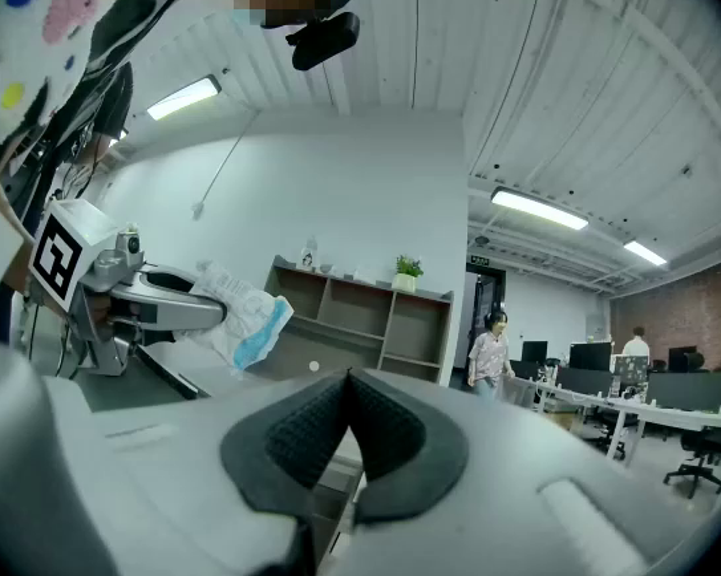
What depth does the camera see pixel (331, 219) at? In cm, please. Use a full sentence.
The distance between the lens and pixel (331, 219) is 111.8 cm.
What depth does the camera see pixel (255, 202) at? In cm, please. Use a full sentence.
The distance between the lens and pixel (255, 202) is 120.6 cm.
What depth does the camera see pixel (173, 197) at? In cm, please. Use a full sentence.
The distance between the lens and pixel (173, 197) is 134.0 cm.
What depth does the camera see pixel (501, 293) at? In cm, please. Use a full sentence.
The distance between the lens and pixel (501, 293) is 339.1 cm.
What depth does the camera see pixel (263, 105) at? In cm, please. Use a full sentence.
The distance between the lens and pixel (263, 105) is 141.6 cm.
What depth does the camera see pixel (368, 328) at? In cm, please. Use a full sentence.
The distance between the lens and pixel (368, 328) is 97.9 cm.
